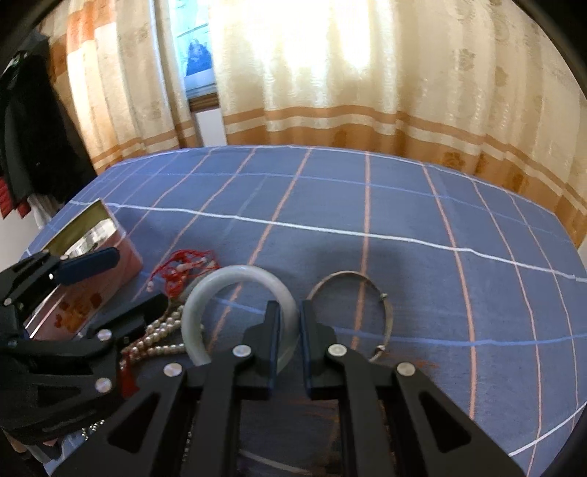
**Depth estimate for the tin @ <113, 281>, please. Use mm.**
163 mm.

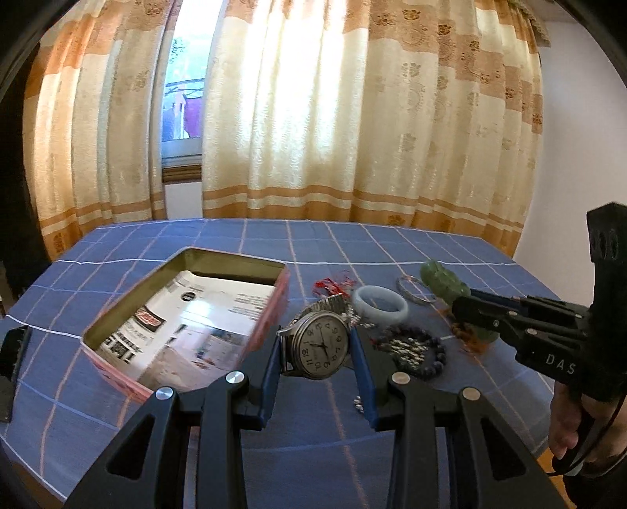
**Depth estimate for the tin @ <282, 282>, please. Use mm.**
253 mm.

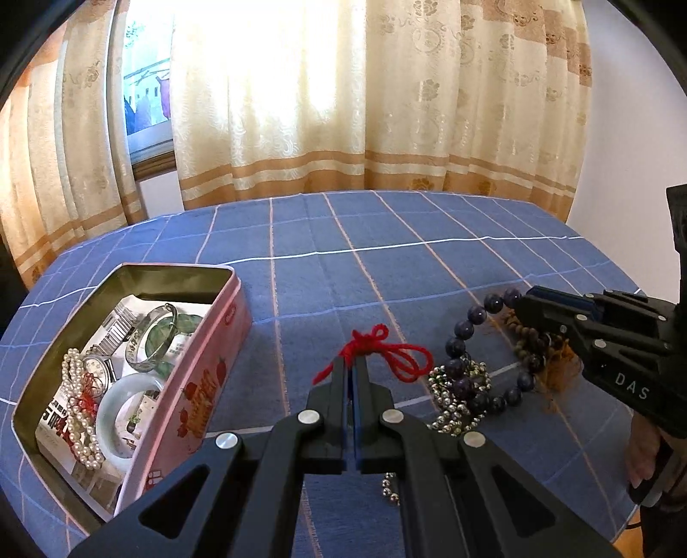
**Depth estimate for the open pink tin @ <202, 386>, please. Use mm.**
128 mm.

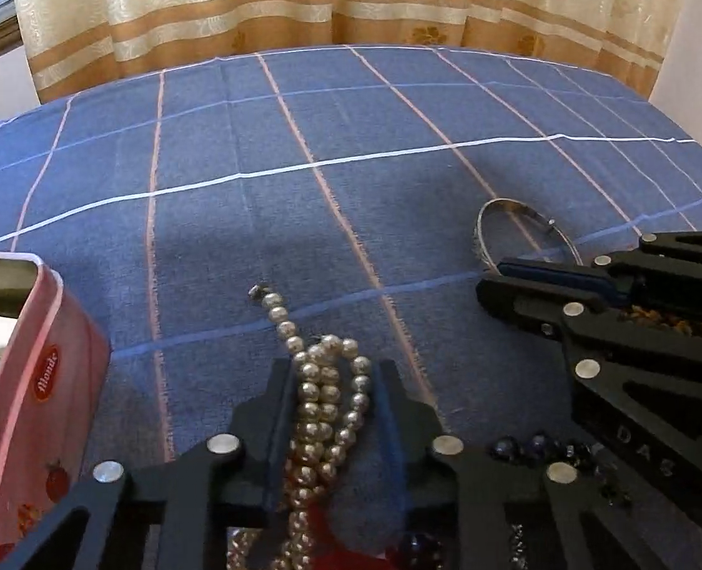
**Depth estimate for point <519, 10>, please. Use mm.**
719 mm.

